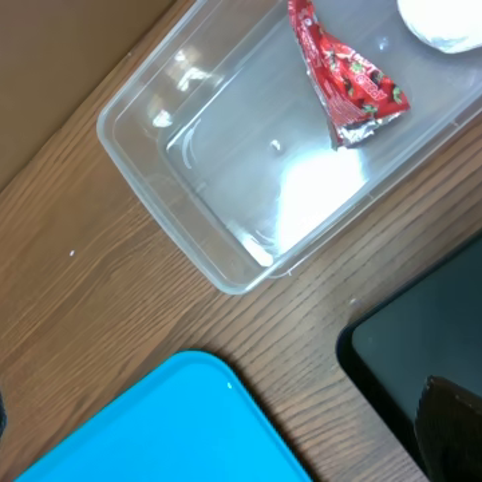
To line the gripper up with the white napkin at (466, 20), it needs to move 18.7 cm to the right.
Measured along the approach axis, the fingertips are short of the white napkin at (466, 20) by 28.1 cm.
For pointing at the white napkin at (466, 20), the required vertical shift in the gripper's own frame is up.
